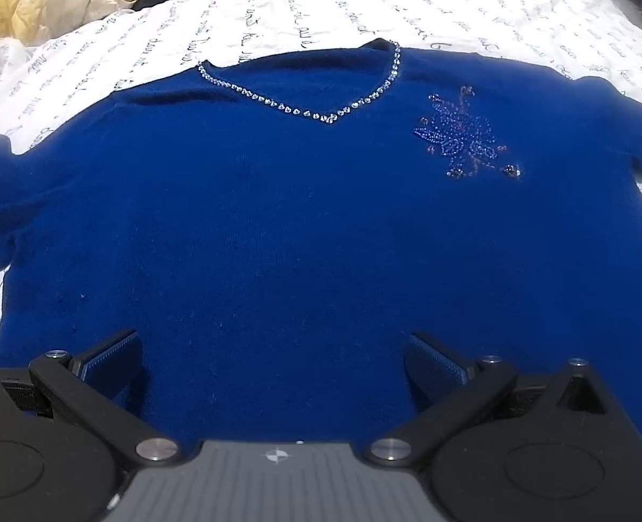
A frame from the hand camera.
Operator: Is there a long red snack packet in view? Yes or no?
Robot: No.
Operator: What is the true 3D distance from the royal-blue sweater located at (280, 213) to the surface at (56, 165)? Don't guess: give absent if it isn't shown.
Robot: 18.9 centimetres.
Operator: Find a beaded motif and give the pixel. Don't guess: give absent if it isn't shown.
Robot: (462, 138)
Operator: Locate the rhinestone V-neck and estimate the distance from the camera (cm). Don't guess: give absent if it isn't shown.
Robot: (313, 115), 26.4 centimetres
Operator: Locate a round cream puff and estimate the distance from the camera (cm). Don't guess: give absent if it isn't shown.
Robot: absent
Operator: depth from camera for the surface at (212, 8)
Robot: 49.8 centimetres.
